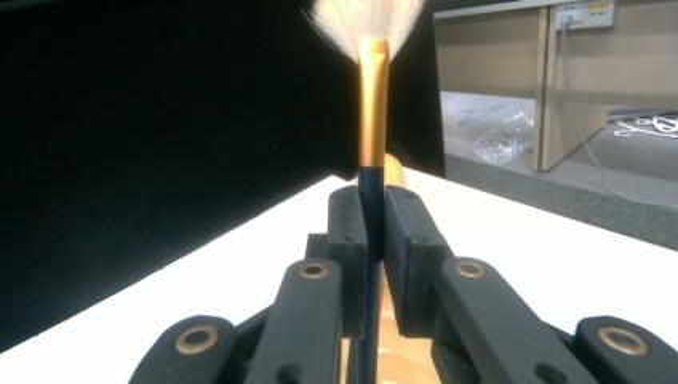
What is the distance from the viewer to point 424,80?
4.220 ft

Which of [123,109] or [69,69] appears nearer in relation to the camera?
[69,69]

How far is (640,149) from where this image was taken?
1.49 metres

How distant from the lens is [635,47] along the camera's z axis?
3.497 feet

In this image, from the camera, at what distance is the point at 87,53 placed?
51.2cm

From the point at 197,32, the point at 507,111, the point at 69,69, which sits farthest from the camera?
the point at 507,111

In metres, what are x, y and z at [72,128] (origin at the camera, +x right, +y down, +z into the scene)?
(-0.405, -0.096, 0.525)

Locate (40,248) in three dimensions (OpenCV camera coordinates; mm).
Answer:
(-464, 88, 538)

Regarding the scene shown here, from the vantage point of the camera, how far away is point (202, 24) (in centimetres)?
60.7

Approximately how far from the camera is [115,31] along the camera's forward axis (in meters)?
0.53

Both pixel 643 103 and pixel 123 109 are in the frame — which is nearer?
pixel 123 109

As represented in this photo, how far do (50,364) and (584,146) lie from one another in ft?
6.27

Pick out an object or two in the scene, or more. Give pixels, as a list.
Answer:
- brush [371, 103]

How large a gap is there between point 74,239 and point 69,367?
0.35m

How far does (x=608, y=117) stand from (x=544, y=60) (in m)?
0.75

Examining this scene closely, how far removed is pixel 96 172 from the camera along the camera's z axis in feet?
1.83

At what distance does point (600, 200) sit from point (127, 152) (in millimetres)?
1502

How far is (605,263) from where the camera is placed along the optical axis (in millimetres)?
284
